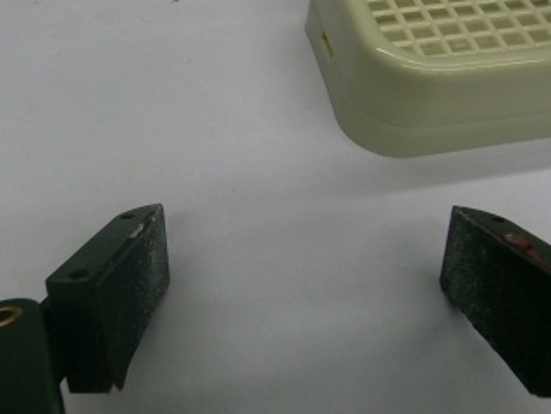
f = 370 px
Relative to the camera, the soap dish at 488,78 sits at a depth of 10.0 cm.
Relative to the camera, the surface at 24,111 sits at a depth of 13.0 cm.
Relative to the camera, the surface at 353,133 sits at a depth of 12.3 cm.
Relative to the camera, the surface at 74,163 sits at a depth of 12.0 cm.
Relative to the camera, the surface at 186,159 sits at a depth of 12.1 cm.
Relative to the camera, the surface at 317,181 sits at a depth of 11.7 cm.
